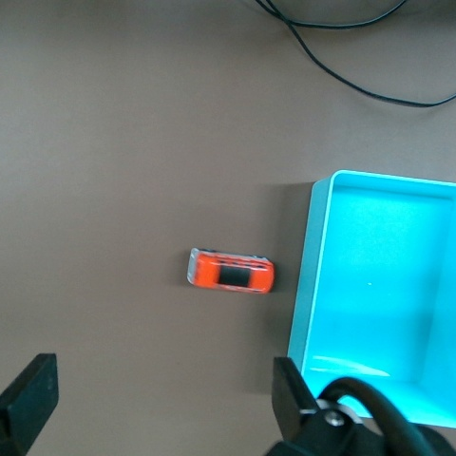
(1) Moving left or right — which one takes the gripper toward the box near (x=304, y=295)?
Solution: right
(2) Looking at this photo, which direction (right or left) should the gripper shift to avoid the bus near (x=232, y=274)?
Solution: left
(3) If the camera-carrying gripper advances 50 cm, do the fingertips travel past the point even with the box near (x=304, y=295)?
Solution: yep
